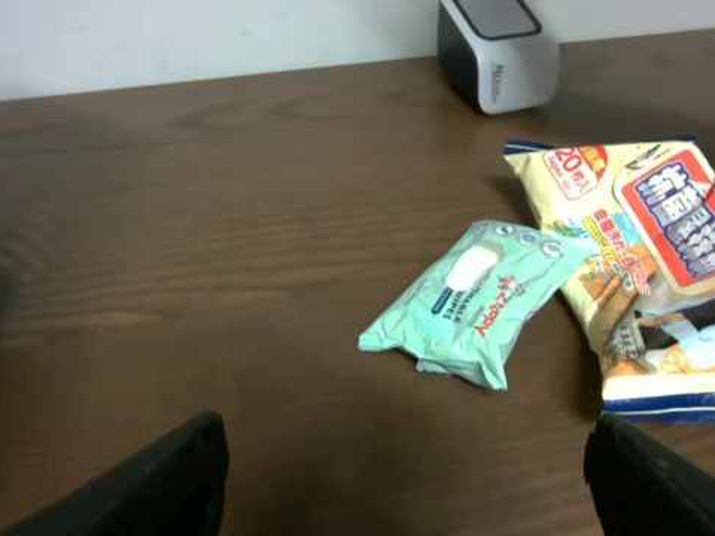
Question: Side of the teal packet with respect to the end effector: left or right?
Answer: right

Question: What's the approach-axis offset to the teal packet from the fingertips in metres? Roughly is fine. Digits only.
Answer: 0.14

